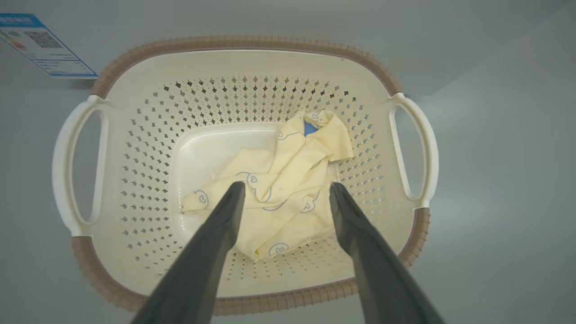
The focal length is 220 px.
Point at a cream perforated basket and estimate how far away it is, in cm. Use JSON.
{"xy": [148, 135], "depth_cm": 26.3}
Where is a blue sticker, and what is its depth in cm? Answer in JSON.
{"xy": [42, 45], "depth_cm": 23.0}
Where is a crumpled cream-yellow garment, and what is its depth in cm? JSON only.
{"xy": [288, 179], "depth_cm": 27.8}
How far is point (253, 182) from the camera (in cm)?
27.5
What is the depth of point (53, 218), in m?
0.291
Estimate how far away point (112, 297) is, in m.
0.153
